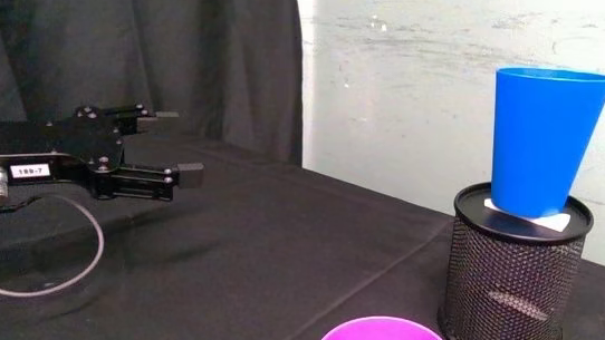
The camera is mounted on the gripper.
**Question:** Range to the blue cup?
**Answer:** 23.1 centimeters

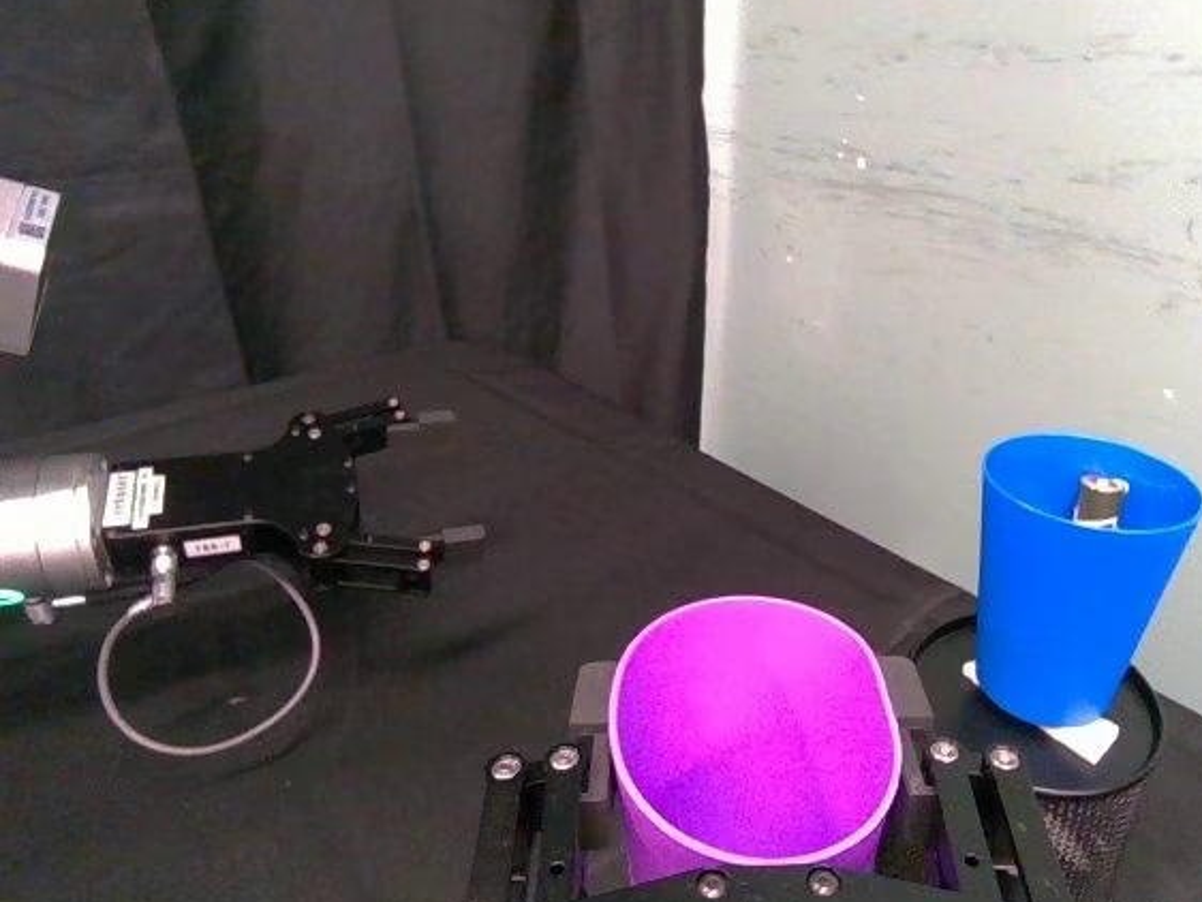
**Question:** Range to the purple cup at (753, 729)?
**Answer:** 16.7 centimeters

